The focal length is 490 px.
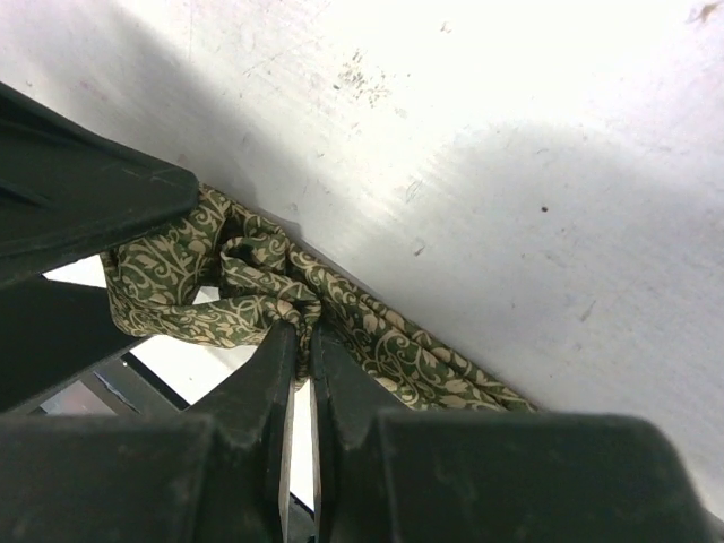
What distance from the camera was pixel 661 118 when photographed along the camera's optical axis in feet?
0.263

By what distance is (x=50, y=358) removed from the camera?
16.1 centimetres

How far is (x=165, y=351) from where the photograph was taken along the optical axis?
0.264 m

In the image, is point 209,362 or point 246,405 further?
point 209,362

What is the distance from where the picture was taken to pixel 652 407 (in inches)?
4.52

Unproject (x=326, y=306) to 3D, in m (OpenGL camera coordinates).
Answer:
(-0.011, -0.010, -0.141)

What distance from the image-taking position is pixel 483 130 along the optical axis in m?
0.096

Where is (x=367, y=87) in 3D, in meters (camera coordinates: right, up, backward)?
(0.001, 0.038, -0.103)

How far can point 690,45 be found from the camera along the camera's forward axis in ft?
0.240

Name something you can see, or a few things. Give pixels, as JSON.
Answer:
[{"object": "tie", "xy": [379, 339]}]

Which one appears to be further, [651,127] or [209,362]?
[209,362]

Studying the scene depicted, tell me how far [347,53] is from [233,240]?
62mm

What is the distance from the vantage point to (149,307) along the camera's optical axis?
135 mm

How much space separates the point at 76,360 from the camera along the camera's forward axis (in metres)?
0.164

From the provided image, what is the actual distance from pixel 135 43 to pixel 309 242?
74 mm

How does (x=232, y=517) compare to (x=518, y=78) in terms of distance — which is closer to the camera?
(x=232, y=517)

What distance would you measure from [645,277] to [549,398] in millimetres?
45

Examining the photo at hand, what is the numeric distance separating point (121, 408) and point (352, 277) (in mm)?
340
